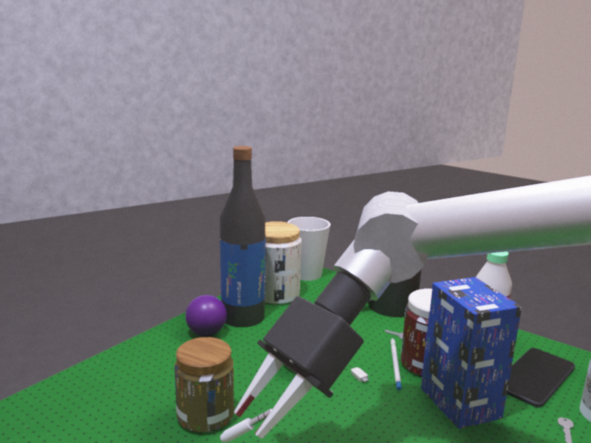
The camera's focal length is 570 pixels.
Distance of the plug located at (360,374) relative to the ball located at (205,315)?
Around 257 millimetres, point to point.

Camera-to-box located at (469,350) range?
Around 688 millimetres.

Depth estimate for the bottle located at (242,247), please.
The camera is 911 millimetres from the bottle located at (242,247).

